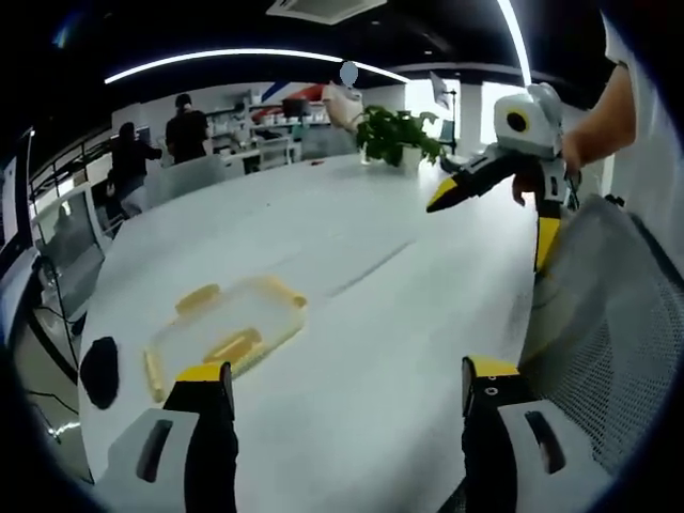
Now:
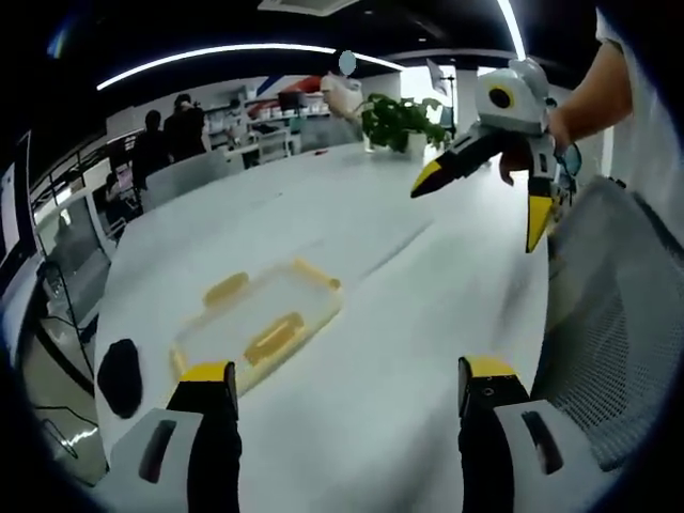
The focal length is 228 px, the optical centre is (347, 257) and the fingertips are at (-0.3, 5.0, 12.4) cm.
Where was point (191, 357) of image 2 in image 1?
[164, 359]
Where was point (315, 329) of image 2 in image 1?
[274, 345]
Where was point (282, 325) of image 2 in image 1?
[238, 339]
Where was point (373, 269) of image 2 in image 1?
[342, 288]
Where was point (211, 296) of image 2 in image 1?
[183, 304]
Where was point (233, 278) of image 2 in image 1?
[204, 289]
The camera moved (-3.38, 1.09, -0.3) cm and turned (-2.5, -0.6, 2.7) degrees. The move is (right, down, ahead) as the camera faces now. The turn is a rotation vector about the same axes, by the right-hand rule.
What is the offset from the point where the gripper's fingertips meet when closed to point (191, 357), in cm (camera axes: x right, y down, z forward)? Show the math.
In image 1: (164, 359)
Lens distortion: too large to triangulate
Estimated depth ≈ 17.8 cm
Right of the camera ≈ -16.2 cm
Down from the camera ≈ 10.3 cm
Offset = (right, down, depth) - fingertips = (-16.2, 10.3, 17.8) - (-0.3, 5.0, 12.4) = (-15.9, 5.3, 5.4) cm
Is that point where the fingertips would close? no
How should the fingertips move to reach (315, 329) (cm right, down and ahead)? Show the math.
In image 1: (274, 345)
Lens distortion: too large to triangulate
Estimated depth ≈ 20.6 cm
Right of the camera ≈ -3.0 cm
Down from the camera ≈ 6.8 cm
Offset = (right, down, depth) - fingertips = (-3.0, 6.8, 20.6) - (-0.3, 5.0, 12.4) = (-2.7, 1.8, 8.2) cm
Is that point where the fingertips would close? no
